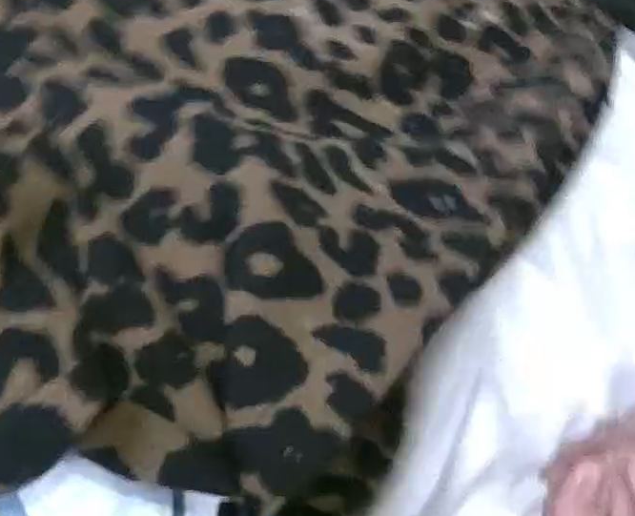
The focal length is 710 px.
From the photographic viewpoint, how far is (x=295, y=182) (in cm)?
22.7

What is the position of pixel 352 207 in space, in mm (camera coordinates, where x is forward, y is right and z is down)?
(236, 12, -17)

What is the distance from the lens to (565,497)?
0.975 ft

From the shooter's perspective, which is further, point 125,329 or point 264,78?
point 264,78

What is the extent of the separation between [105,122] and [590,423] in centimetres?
25.2

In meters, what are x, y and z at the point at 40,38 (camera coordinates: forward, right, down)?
(0.203, -0.085, -0.072)

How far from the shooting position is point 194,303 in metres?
0.199

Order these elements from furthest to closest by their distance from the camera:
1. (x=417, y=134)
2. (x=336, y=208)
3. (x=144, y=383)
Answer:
(x=417, y=134)
(x=336, y=208)
(x=144, y=383)

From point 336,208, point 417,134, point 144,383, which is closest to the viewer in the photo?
point 144,383

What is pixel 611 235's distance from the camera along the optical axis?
34.4 cm

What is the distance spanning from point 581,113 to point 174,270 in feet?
0.766

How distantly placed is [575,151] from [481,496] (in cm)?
17.3

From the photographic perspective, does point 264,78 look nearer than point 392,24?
Yes

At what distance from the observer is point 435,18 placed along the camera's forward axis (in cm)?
29.2

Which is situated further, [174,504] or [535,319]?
[535,319]

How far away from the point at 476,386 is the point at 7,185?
0.195 meters

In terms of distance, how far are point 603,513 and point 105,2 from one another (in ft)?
1.016

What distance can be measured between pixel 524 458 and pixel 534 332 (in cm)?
5.6

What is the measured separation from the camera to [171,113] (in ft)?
0.709

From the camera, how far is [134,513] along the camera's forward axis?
19.7 centimetres

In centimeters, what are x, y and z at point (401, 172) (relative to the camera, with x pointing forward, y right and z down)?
(25.5, 3.1, -3.2)

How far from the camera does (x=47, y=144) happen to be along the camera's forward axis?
0.192 meters

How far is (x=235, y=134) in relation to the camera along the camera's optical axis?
223 millimetres
